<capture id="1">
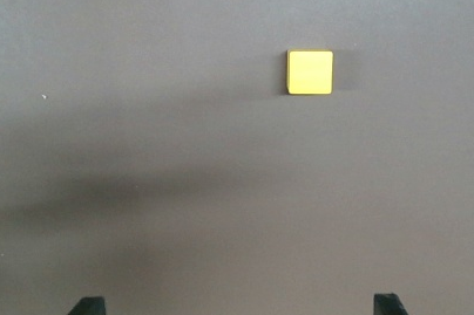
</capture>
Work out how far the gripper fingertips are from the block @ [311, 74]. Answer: The block @ [311, 74] is located 0.40 m from the end effector's fingertips.
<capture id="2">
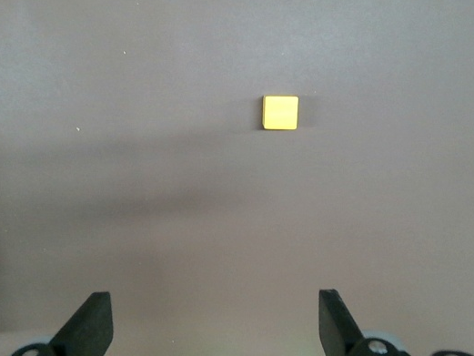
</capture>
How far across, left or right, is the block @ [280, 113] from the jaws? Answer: Centering the tool tip on the block @ [280, 113] calls for a sideways translation of 0.08 m to the right.
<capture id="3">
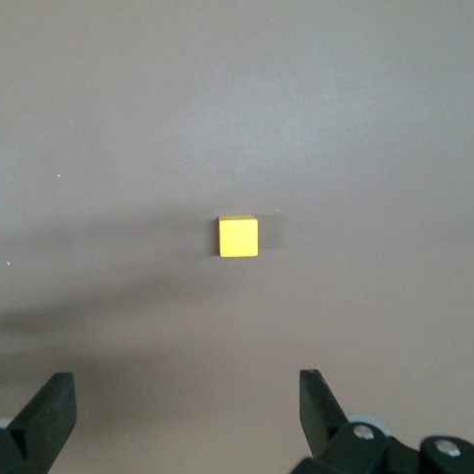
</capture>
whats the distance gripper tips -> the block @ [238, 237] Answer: The distance separating the block @ [238, 237] from the fingertips is 0.36 m.
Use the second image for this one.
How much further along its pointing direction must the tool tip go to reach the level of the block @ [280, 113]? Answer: The approach-axis offset between the TCP and the block @ [280, 113] is 0.39 m.
